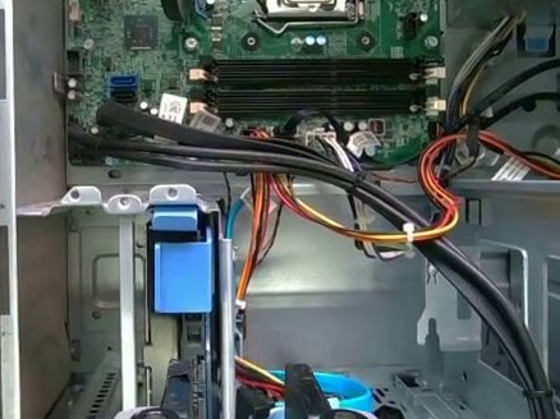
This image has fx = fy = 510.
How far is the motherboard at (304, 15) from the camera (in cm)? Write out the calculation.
Actual size ≈ 24.3 cm
Opposite edges: (68, 15), (440, 15)
Apparent size = 440 - 68 = 372 px
Distance = focal length * actual size / apparent size = 510 * 24.3 / 372 = 33.3 cm
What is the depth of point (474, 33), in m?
0.340
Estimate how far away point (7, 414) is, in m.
0.178
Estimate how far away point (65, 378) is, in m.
0.316
